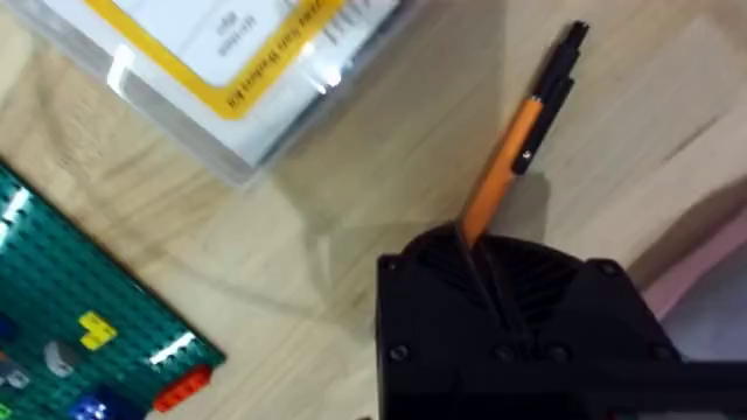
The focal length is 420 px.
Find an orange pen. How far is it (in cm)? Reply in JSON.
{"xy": [530, 126], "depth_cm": 18.6}
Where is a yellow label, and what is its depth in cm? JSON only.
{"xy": [231, 98], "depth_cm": 14.3}
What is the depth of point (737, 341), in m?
0.181
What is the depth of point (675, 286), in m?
0.214
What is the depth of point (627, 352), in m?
0.124
